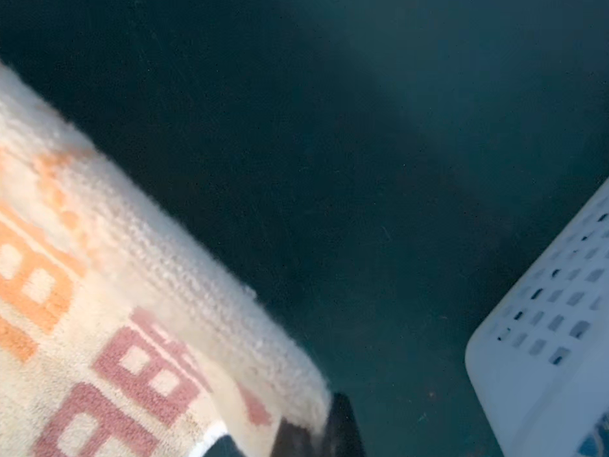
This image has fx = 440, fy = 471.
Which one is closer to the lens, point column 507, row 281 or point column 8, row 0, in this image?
Point column 8, row 0
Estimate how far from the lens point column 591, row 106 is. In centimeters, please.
21.2 centimeters
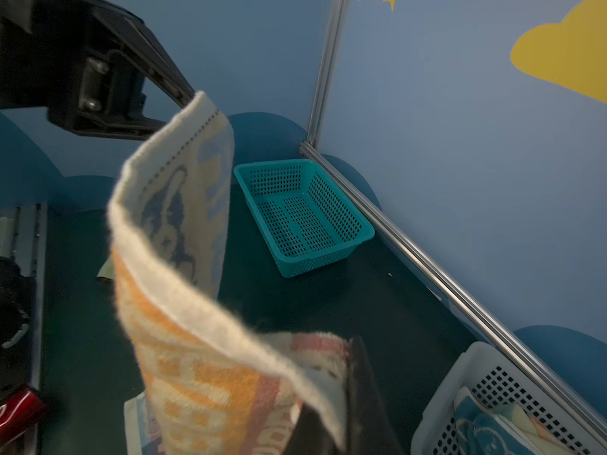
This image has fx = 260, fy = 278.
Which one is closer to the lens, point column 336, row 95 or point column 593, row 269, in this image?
Point column 593, row 269
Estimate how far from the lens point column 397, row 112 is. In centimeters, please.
62.5 centimeters
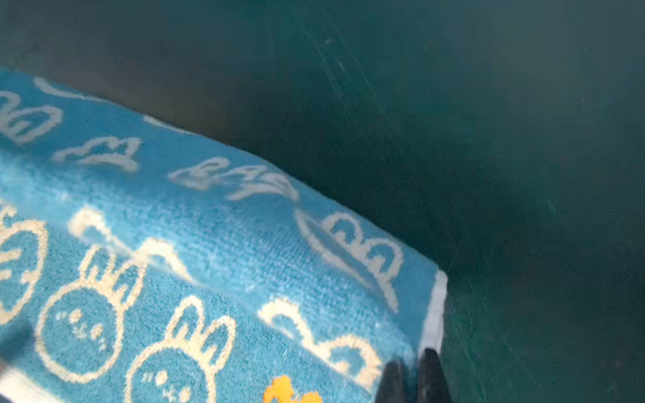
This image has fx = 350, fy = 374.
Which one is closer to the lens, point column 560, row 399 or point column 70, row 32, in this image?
Point column 560, row 399
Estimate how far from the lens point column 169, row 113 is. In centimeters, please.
22.4 centimeters
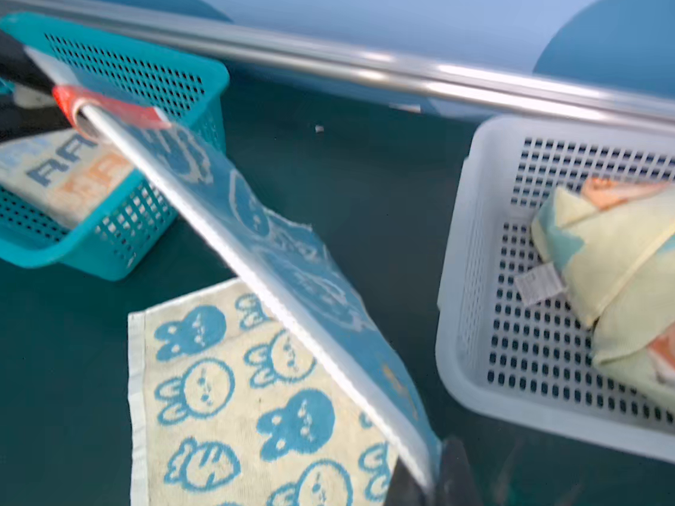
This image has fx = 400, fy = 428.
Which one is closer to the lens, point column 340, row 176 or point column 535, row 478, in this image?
Point column 535, row 478
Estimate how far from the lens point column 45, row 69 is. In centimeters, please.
17.9 centimeters
